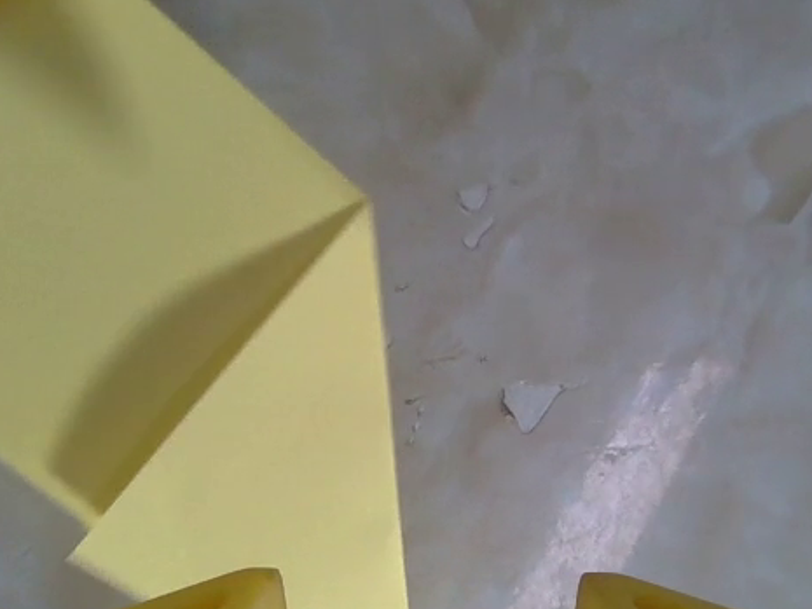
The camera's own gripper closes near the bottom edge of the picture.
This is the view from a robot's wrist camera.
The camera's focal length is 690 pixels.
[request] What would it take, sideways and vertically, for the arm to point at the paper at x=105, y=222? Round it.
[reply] left: 6 centimetres / up: 4 centimetres
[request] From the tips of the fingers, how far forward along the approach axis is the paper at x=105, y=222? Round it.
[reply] 5 centimetres
